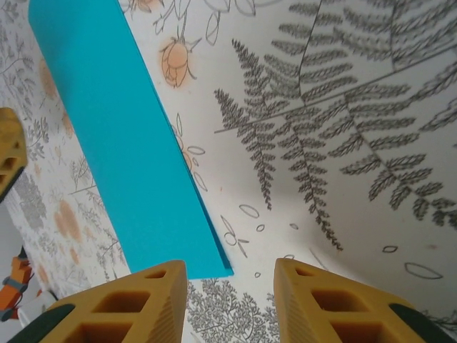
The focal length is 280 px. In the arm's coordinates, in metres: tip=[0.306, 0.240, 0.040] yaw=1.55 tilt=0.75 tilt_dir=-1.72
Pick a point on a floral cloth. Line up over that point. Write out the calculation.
Floral cloth: at (311, 112)
Spot straight below the gripper: (273, 240)
Error right in the image ≈ 0.011 m
Error up in the image ≈ 0.051 m
Image right, in the arm's axes = (cos(yaw), sin(yaw)) = (cos(1.55), sin(1.55)) = (0.021, 1.000)
Image up, in the arm's axes = (-sin(yaw), cos(yaw)) = (-1.000, 0.021)
Move = error right * image right + error up * image up = 0.011 * (0.021, 1.000) + 0.051 * (-1.000, 0.021) = (-0.051, 0.012) m
New position = tip + move = (0.306, 0.240) + (-0.051, 0.012) = (0.255, 0.252) m
Distance to move = sqrt((-0.051)^2 + 0.012^2) = 0.052 m
Lined up to begin with (within 0.02 m)? 0.052 >= 0.02, so no
